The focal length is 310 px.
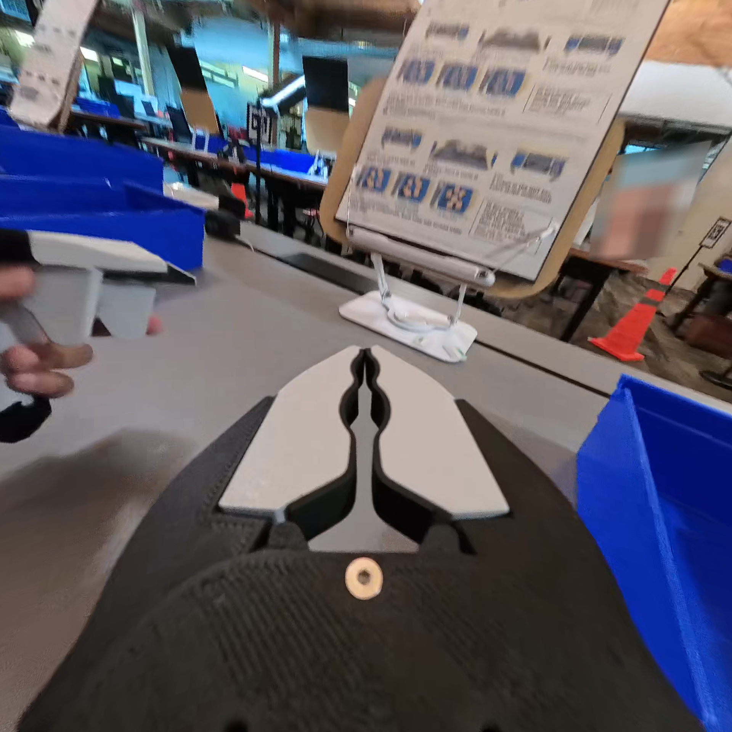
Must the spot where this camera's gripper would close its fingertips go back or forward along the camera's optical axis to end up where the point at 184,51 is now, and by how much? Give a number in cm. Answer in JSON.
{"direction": "forward", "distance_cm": 184.1}

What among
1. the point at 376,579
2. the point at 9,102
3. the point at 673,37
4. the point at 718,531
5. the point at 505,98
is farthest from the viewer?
the point at 673,37

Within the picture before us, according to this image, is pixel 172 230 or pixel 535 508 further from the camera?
pixel 172 230

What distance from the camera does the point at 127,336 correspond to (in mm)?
233

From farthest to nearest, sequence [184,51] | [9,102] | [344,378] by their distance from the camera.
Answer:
[184,51]
[9,102]
[344,378]

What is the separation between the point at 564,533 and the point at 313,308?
50.1 centimetres

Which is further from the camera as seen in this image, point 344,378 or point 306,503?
point 344,378

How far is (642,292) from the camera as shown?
4856 millimetres

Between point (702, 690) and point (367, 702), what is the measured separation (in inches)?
6.10

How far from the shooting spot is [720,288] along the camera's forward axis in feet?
10.420

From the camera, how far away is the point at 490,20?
390 millimetres

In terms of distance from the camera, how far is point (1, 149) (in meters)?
0.538

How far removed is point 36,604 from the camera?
0.165m

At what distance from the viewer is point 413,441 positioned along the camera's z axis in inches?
3.22

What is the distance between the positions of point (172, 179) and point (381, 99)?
5159 mm

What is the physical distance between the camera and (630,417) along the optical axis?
9.66 inches

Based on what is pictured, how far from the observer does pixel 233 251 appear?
686 mm

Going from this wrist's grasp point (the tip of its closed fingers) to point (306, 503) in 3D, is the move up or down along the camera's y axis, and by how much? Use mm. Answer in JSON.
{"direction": "down", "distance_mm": 36}

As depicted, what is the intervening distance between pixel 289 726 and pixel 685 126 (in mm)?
7902

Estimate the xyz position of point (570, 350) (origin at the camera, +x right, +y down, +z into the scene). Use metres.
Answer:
(0.400, -0.031, 0.599)

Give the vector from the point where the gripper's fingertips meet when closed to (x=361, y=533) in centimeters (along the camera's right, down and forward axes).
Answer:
(-0.3, 13.2, 8.5)

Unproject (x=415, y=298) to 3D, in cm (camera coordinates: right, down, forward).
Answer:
(10.8, -14.7, 66.8)

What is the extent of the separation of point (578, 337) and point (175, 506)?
3.285 metres

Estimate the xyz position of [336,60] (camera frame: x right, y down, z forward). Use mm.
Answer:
(-157, -1608, 1614)

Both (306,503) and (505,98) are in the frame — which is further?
(505,98)

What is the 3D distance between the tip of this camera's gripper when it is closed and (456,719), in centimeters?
12.0

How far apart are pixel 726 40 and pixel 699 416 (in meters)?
7.126
